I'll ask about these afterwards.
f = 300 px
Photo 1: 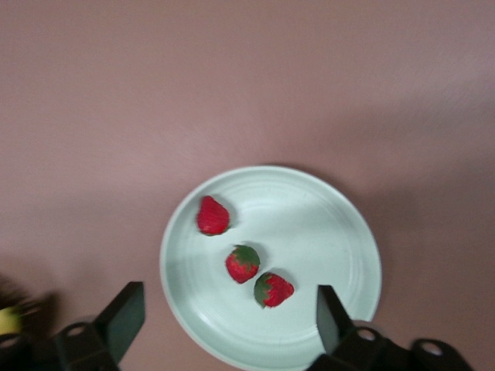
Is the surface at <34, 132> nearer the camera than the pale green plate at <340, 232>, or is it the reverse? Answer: pale green plate at <340, 232>
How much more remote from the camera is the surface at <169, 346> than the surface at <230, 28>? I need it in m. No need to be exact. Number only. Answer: 0.06
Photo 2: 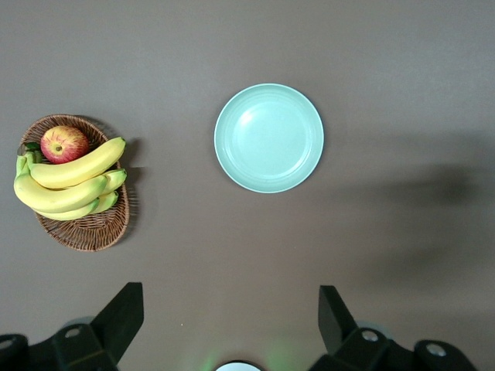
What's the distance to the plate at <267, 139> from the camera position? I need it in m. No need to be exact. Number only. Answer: 0.57
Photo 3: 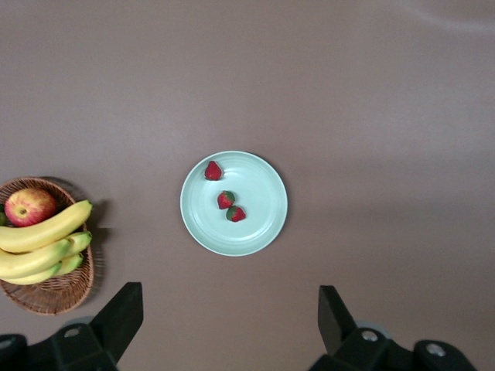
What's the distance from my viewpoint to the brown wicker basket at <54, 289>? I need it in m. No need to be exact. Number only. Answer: 0.62
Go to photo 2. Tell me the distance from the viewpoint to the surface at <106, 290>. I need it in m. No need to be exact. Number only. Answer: 0.69
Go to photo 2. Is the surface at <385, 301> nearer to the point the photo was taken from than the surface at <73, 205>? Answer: Nope
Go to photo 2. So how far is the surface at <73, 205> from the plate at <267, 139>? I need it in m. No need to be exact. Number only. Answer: 0.37
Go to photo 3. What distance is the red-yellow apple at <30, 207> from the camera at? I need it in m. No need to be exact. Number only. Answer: 0.53
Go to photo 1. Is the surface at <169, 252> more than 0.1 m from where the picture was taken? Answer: Yep
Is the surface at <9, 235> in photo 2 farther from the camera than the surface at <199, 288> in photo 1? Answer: Yep
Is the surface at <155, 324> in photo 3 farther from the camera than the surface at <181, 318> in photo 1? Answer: Yep
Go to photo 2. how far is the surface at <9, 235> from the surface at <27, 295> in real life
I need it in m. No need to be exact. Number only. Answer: 0.15
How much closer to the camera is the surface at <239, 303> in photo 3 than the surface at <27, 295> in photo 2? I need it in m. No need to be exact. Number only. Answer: 0.10
